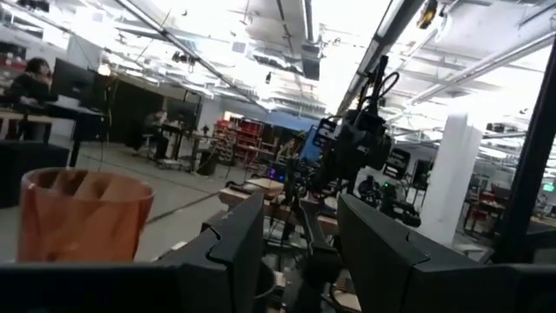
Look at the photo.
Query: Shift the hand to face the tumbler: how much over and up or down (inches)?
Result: left by 5.6 in, down by 1.8 in
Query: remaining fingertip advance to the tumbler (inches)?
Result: about 2.6 in
